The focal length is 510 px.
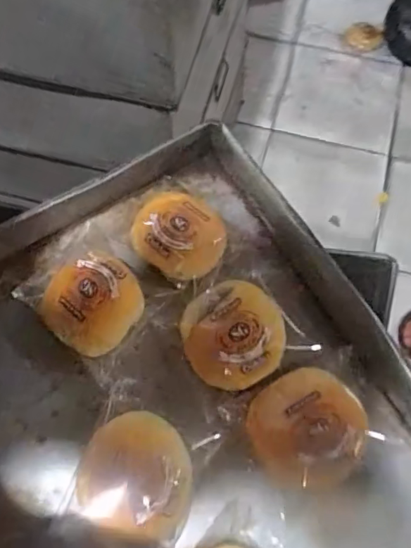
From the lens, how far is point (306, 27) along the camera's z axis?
54.75 inches

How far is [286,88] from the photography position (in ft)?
4.25

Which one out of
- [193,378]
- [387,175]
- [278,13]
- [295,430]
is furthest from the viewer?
[278,13]

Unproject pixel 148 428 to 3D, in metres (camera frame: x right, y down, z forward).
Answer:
(-0.049, 0.133, 0.453)

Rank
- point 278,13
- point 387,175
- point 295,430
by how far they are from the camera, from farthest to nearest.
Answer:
1. point 278,13
2. point 387,175
3. point 295,430

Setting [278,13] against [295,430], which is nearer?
[295,430]

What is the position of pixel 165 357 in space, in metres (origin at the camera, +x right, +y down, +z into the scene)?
(-0.038, 0.078, 0.489)

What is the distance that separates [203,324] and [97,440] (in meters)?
0.14

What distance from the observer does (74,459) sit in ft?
1.52

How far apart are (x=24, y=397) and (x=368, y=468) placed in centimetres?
31.5

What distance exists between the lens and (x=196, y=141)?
0.53m

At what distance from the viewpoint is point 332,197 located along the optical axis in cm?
125.8

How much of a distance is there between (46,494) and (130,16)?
18.38 inches

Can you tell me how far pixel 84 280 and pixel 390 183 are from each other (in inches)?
38.41

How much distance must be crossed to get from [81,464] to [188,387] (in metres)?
0.11

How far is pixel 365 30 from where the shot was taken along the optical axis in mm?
1369

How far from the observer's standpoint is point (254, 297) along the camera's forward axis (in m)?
0.48

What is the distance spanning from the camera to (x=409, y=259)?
1.18 metres

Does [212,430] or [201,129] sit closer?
[212,430]

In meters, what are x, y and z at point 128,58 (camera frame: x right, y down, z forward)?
(-0.089, -0.249, 0.571)

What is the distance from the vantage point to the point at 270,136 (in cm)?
129.4

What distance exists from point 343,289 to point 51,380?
286mm
